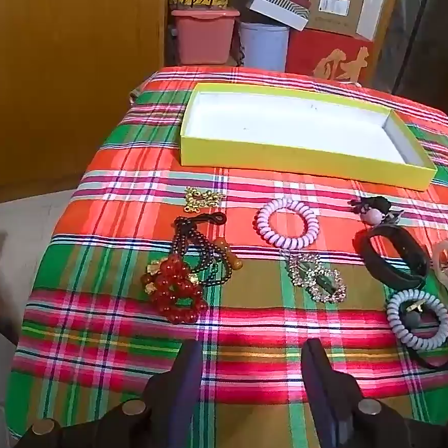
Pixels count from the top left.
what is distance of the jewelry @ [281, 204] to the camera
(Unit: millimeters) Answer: The depth is 268 millimeters.
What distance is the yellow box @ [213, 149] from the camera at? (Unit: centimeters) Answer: It's 27.9 centimeters away.
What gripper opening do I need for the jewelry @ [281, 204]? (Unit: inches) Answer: Looks like 2.0 inches.
